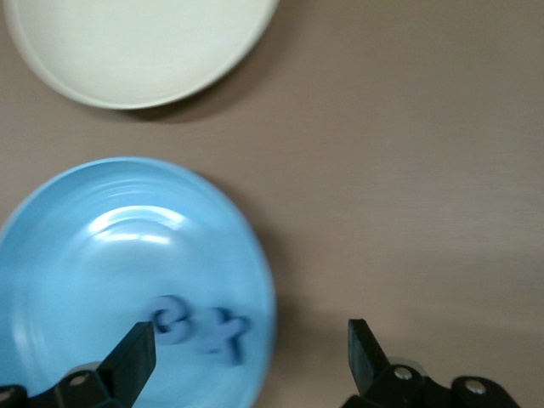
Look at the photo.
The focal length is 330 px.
In 3D, how far are the fingertips from the blue plate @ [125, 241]? -> About 0.130 m.
